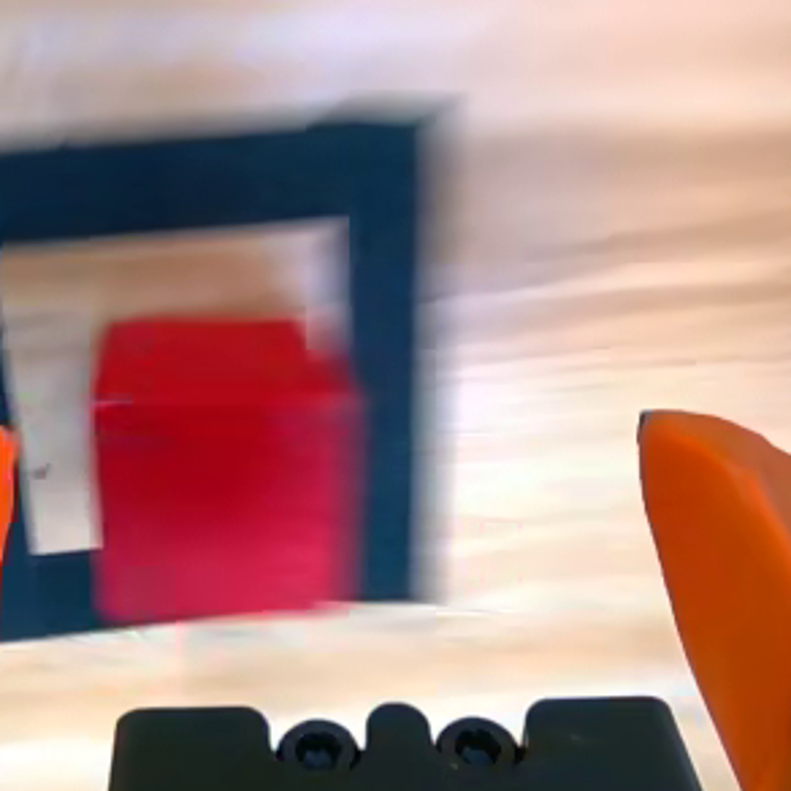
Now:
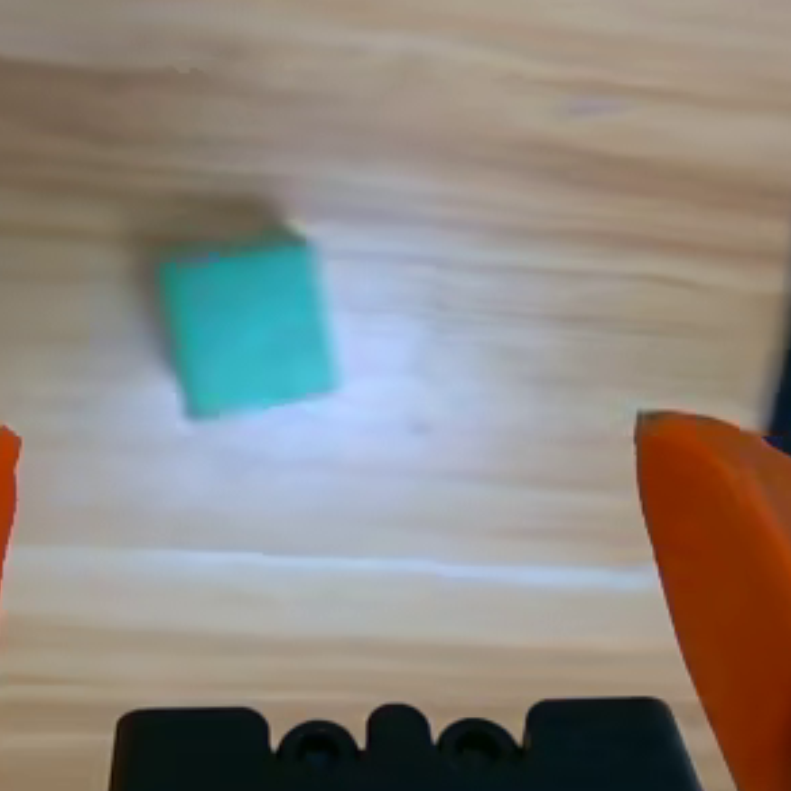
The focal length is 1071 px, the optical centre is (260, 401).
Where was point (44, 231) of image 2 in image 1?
out of view
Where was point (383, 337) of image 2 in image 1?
out of view
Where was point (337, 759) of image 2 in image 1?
on the gripper
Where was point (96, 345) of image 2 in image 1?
out of view
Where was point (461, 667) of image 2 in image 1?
out of view
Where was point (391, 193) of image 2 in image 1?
out of view
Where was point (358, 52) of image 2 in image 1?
out of view
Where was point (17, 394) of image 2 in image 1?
out of view
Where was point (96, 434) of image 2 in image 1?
out of view
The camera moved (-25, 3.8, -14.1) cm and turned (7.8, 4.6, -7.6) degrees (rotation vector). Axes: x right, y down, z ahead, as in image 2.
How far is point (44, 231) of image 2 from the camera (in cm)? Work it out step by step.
In image 1: out of view, so can't triangulate
Depth by eye ≈ 30.0 cm
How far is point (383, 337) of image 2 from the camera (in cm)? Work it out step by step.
In image 1: out of view, so can't triangulate
Depth by eye ≈ 32.0 cm
